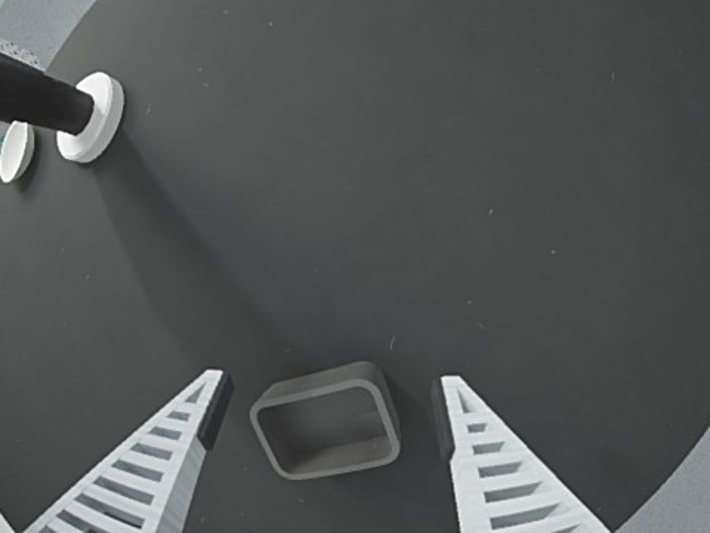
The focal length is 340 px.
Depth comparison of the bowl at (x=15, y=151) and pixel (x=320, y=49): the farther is the bowl at (x=15, y=151).
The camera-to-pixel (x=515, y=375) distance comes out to 21.6 cm.
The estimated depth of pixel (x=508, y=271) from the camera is 21.4 cm.
